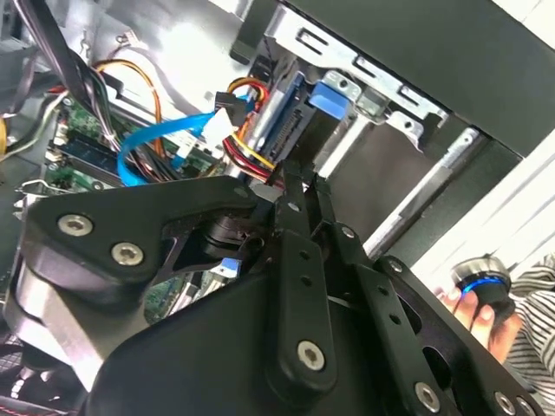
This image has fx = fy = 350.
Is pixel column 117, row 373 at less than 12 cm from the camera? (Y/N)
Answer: Y
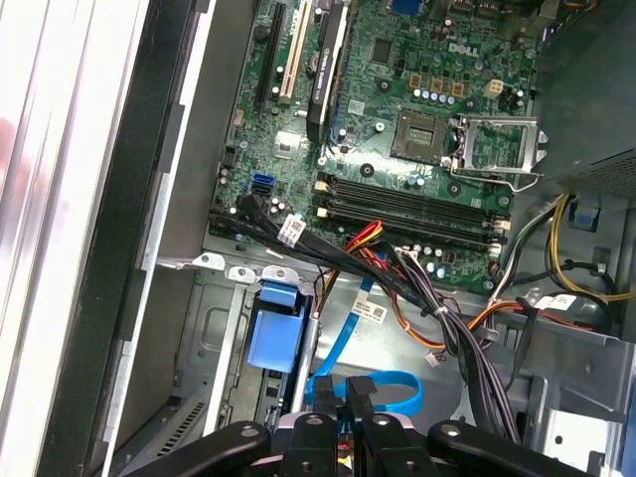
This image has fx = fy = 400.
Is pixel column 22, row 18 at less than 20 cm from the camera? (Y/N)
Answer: N
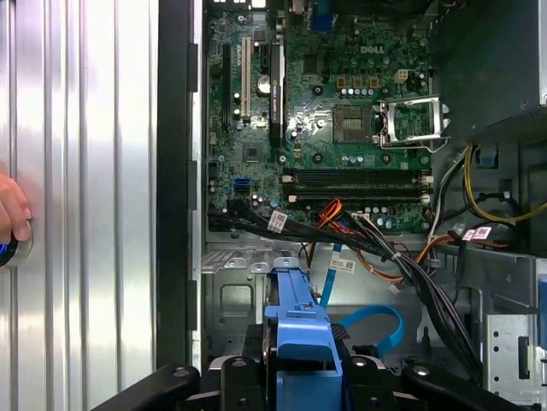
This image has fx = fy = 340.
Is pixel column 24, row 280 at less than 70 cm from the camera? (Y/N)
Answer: Y
